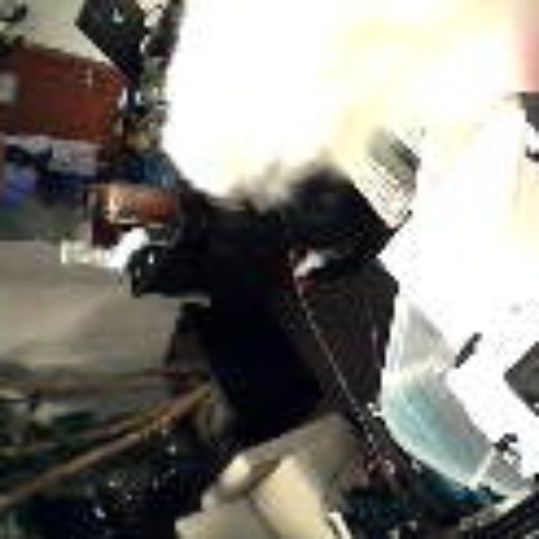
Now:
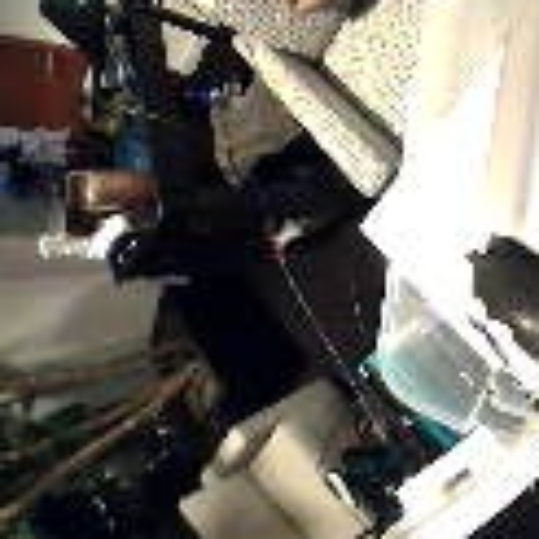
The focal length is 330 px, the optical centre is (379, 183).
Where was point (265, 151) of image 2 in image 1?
[293, 179]
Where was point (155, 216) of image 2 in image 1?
[176, 233]
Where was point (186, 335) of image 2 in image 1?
[201, 358]
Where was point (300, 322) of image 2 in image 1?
[315, 356]
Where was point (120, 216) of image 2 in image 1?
[141, 230]
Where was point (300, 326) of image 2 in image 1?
[315, 360]
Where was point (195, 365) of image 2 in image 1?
[206, 389]
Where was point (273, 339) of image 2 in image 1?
[288, 370]
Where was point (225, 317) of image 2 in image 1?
[241, 343]
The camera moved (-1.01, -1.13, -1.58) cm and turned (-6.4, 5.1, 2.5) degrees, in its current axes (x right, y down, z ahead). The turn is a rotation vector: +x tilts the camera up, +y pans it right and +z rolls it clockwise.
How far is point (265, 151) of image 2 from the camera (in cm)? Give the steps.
Match in image 1: (293, 179)
Lens distortion: small
Corrected for the turn = (293, 179) rotated by (6.4, -5.1, -2.5) degrees = (259, 146)
Shift in x = 259 - 265 = -6 px, too small to triangulate
Estimated depth ~ 119.5 cm
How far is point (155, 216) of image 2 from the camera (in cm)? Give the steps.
Match in image 1: (176, 233)
Lens distortion: too large to triangulate
Estimated depth ~ 62.7 cm
